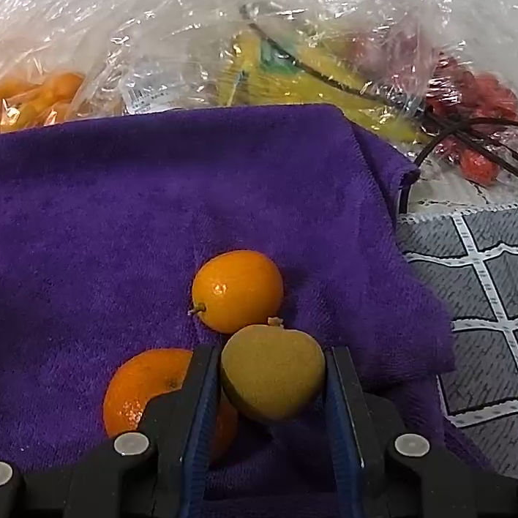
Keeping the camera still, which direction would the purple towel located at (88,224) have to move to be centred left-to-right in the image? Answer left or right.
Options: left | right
right
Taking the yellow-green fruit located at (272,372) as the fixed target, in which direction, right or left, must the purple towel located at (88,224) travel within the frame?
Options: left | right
right
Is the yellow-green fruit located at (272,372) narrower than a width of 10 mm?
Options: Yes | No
No
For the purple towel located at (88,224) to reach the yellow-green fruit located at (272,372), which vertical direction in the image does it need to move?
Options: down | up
down
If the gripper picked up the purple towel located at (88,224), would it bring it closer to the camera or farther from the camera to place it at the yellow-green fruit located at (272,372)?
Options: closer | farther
closer
